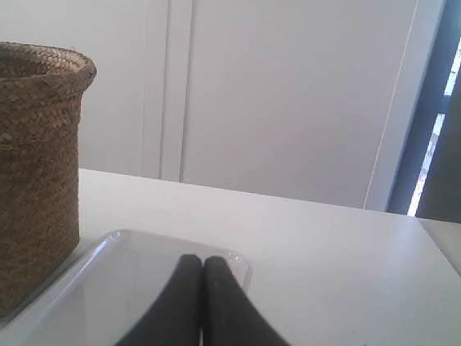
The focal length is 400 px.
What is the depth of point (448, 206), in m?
1.01
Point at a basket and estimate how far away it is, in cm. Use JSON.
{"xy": [24, 233], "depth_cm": 39.3}
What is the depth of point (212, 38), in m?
1.03
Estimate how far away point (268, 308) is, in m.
0.43
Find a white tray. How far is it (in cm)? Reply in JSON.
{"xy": [87, 310], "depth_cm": 41.2}
